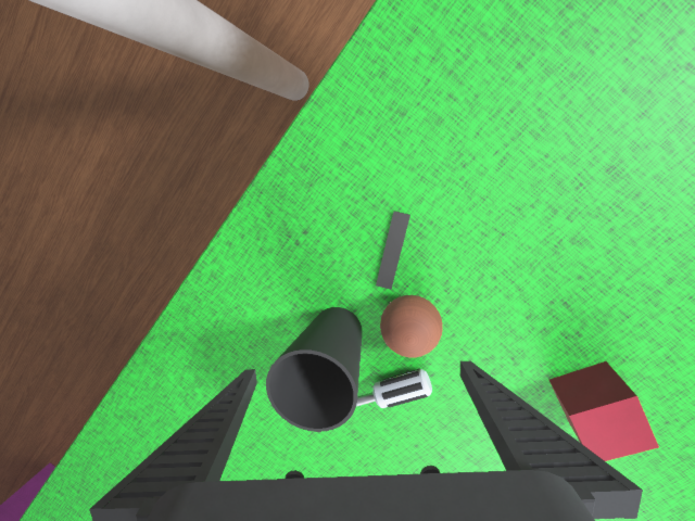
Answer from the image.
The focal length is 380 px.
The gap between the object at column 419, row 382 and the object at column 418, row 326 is 29 millimeters.
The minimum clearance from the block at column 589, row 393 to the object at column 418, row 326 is 120 millimeters.
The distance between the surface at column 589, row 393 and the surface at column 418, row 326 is 163 millimeters.
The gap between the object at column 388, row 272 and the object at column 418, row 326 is 12 millimeters.
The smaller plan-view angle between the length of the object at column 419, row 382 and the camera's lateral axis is 25°.
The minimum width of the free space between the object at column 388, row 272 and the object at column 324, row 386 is 39 millimeters.
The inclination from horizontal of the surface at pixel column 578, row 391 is 90°.
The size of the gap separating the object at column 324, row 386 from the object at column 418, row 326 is 21 millimeters.
